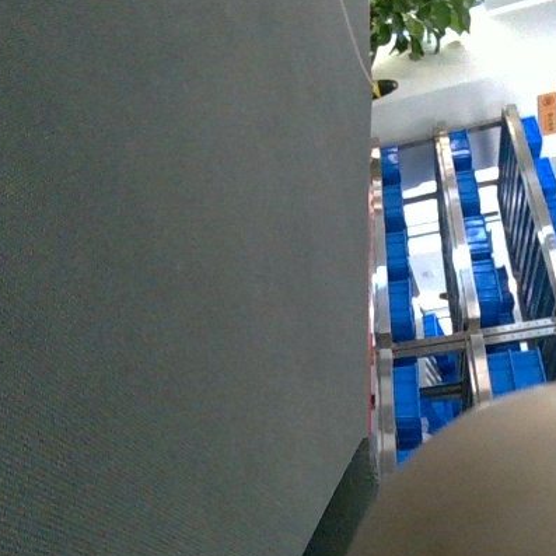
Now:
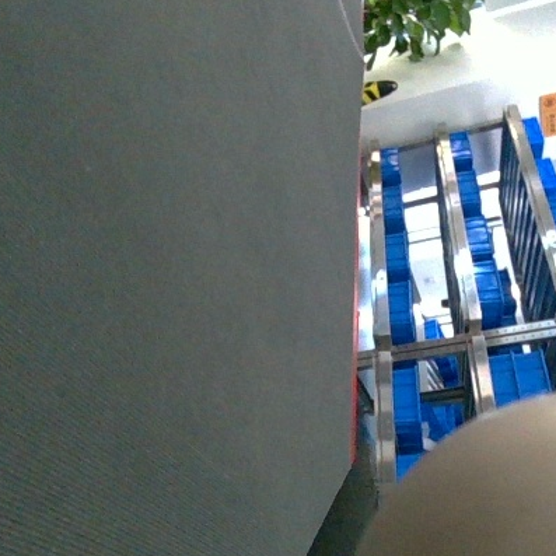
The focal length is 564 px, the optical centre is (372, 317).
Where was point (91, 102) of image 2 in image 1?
[176, 197]
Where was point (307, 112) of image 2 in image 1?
[326, 148]
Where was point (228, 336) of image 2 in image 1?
[275, 375]
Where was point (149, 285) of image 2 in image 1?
[220, 343]
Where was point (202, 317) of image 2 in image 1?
[256, 362]
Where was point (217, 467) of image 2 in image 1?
[272, 490]
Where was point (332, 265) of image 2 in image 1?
[350, 290]
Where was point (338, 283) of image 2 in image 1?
[354, 306]
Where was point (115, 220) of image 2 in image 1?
[196, 294]
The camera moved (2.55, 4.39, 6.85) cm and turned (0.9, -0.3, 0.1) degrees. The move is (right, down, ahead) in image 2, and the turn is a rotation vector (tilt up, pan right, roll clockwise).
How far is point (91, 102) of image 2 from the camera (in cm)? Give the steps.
In image 1: (176, 197)
Lens distortion: small
Corrected for the turn = (176, 197) rotated by (-0.9, 0.3, -0.1) degrees = (180, 207)
Parallax in y = 207 - 102 = 105 px
Pixels from centre = 207 - 317 = -110 px
Depth = (focal length · move down - pixels from centre · move ahead) / parallax = (564 · 4.39 - (-110) · 6.85) / 105 = (2475.96 - (-753.5)) / 105 = 3229.46 / 105 = 30.8 cm
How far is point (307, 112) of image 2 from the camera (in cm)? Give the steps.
In image 1: (326, 148)
Lens distortion: small
Corrected for the turn = (326, 148) rotated by (-0.9, 0.3, -0.1) degrees = (329, 158)
Parallax in y = 158 - 112 = 46 px
Pixels from centre = 158 - 317 = -159 px
Depth = (focal length · move down - pixels from centre · move ahead) / parallax = (564 · 4.39 - (-159) · 6.85) / 46 = (2475.96 - (-1089.15)) / 46 = 3565.11 / 46 = 77.5 cm
